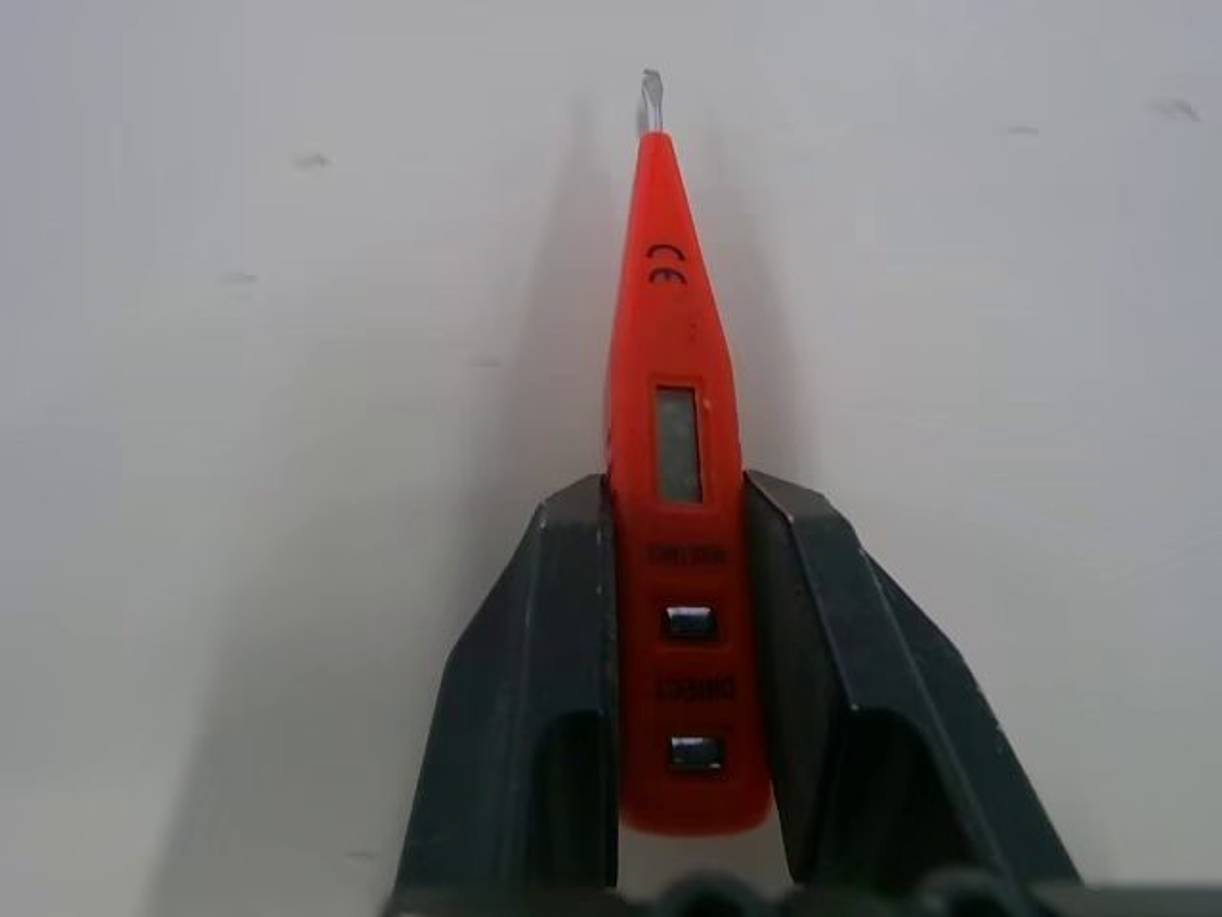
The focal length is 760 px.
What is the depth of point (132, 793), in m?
0.086
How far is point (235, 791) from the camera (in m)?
0.087
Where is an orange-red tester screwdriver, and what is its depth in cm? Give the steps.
Pixel: (671, 459)
Opposite edges: (608, 455), (740, 450)
Size in pixels = sqrt((740 - 608)**2 + (455 - 450)**2) = 132 px
Physical size ~ 1.5 cm
Depth = focal length * physical size / size in pixels = 760 * 1.5 / 132 = 8.6 cm
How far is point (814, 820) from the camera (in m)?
0.064
